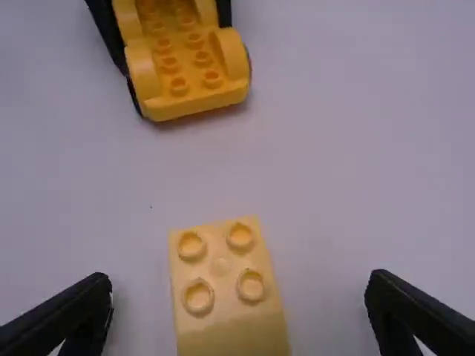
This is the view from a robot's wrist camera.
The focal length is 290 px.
<question>Give the end-effector-frame move to the pale yellow block at pixel [223, 285], all three parts. [m] Positive means right and down and forward.</question>
<answer>[-0.005, -0.004, -0.002]</answer>
